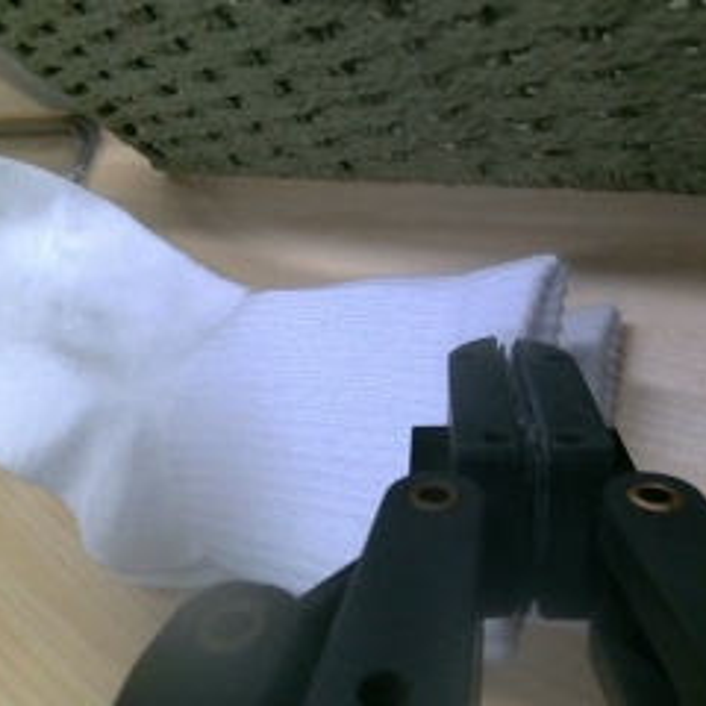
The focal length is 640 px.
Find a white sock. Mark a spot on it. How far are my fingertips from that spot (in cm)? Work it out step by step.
Where the fingertips would meet: pixel (499, 388), depth ≈ 11.2 cm
White sock: pixel (201, 404), depth ≈ 18.0 cm
Ahead = object depth − fingertip depth = 18.0 − 11.2 = 6.8 cm
Right of the fingertips ≈ -7.9 cm
Down from the fingertips ≈ 0.9 cm
Total distance = √(ahead² + right² + down²) = √(6.8² + (-7.9)² + 0.9²) = 10.5 cm
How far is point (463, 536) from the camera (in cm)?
6.3
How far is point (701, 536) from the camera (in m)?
0.063
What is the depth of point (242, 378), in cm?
17.9
